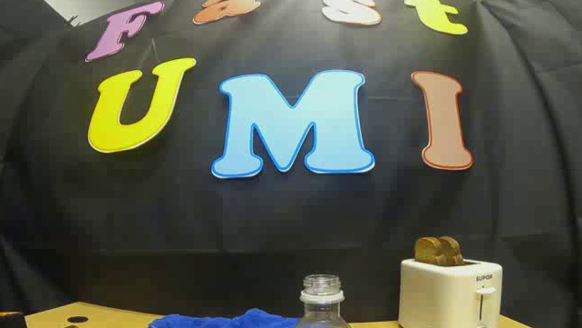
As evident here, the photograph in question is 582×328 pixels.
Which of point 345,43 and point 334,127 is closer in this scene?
point 334,127

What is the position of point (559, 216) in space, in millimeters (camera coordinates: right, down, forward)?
(716, 97, 523)

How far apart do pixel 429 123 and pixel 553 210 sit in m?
0.435

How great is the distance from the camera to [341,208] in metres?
0.616

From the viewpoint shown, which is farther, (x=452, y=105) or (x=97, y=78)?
(x=97, y=78)

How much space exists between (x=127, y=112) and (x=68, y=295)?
64.8cm

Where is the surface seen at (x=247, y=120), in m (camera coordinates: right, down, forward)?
(-0.104, -0.121, 0.688)

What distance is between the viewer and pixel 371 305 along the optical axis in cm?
55.3

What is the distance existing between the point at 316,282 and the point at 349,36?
782 mm

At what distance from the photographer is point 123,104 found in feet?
2.404

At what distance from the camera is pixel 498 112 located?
64.3 cm

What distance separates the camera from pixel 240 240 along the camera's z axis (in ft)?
2.020

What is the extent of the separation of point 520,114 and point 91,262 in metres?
1.284

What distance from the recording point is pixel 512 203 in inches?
22.21

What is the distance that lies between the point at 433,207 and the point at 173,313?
691 mm

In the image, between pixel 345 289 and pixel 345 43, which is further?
pixel 345 43

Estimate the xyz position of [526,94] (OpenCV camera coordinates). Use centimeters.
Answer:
(67.1, -29.3, 63.7)

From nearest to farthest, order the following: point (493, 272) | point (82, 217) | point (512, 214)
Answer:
1. point (493, 272)
2. point (512, 214)
3. point (82, 217)

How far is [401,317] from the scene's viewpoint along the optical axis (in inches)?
19.35

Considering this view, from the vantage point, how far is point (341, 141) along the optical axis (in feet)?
2.141

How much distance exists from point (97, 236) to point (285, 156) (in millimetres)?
553

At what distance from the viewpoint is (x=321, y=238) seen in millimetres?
602

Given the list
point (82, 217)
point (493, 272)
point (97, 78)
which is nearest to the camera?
point (493, 272)
